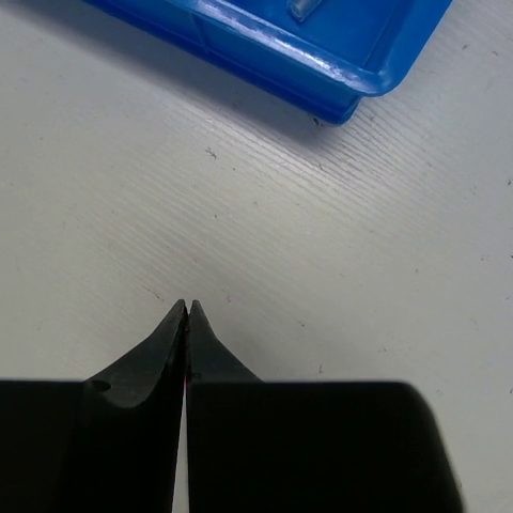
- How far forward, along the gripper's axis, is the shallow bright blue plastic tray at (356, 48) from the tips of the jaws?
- About 5.9 inches
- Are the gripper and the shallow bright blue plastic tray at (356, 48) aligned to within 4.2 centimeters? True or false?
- False
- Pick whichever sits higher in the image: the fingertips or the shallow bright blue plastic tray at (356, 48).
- The shallow bright blue plastic tray at (356, 48)
